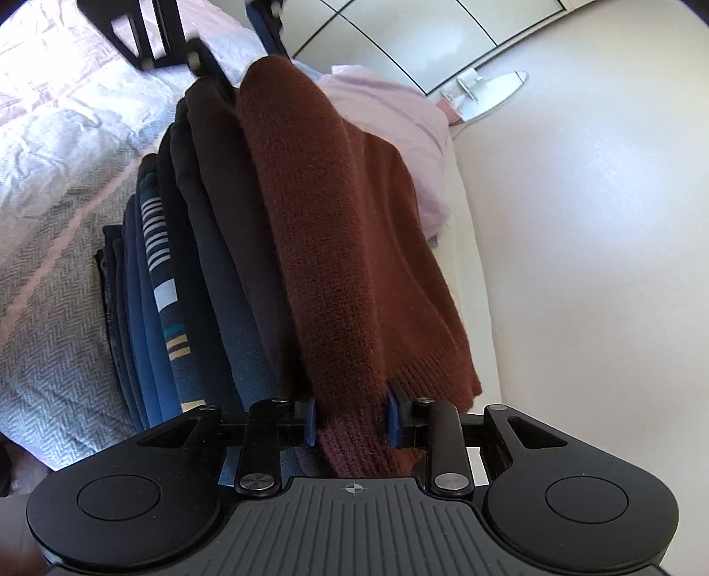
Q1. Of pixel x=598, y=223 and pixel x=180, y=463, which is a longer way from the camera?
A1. pixel x=598, y=223

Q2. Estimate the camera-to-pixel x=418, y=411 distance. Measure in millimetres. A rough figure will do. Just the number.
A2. 97

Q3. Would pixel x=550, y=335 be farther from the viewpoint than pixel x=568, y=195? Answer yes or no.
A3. no

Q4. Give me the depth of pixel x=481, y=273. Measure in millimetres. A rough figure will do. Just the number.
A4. 810

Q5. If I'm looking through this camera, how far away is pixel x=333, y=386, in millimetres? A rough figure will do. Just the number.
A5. 105

